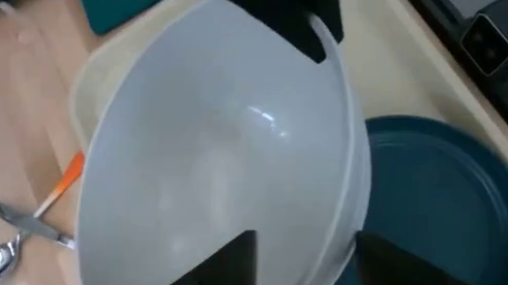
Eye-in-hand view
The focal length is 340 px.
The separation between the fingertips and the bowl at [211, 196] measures 4 inches.
